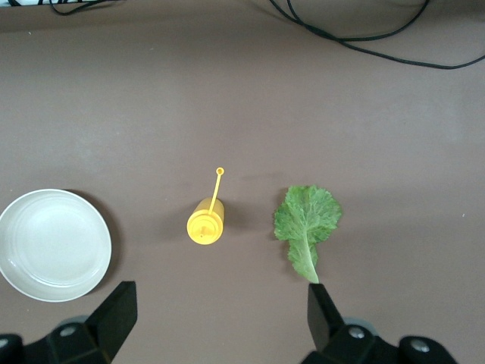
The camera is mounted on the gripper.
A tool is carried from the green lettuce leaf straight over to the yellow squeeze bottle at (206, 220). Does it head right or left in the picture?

left

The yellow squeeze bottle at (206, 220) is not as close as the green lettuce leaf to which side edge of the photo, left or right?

right

